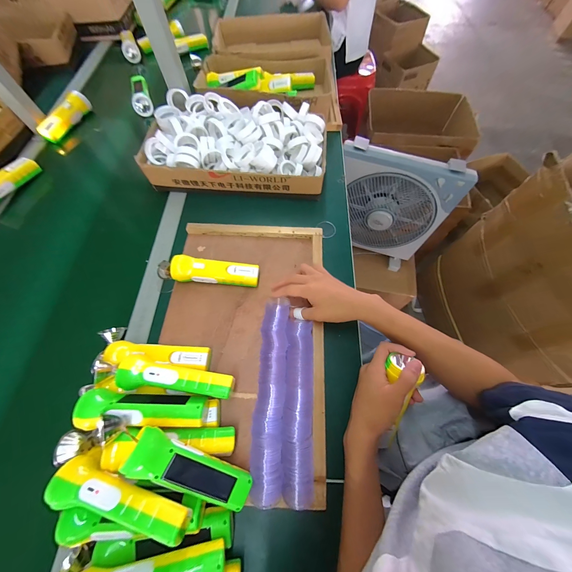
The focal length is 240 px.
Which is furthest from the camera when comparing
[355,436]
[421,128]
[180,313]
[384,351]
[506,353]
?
[421,128]

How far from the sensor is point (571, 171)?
0.939 m

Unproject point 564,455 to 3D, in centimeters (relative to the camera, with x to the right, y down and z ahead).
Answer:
(21.5, 13.1, 18.7)

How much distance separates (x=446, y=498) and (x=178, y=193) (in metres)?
0.705

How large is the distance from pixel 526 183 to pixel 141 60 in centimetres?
132.5

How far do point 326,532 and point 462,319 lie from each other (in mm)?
833

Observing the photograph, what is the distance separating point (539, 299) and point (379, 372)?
58.3 centimetres

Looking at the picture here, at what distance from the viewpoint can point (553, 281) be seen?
579mm

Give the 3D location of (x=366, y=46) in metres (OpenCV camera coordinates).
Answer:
(0.381, -1.133, 1.143)

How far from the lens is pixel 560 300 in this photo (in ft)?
1.890

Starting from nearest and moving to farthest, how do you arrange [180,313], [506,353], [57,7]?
[180,313]
[506,353]
[57,7]

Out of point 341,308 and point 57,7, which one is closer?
point 341,308

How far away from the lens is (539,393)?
0.288 meters

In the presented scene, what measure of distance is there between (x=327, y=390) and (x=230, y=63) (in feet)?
3.059

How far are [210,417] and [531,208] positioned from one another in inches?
35.39

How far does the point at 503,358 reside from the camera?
765mm

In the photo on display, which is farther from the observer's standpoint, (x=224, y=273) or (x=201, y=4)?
(x=201, y=4)

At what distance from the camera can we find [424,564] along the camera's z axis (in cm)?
20.3

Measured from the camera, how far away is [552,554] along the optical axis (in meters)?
0.159

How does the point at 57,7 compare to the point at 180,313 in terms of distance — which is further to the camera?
the point at 57,7

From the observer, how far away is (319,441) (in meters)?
0.369

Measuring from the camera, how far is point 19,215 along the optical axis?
0.619 metres

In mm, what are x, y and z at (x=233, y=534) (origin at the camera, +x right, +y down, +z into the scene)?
(-73, 348, 339)
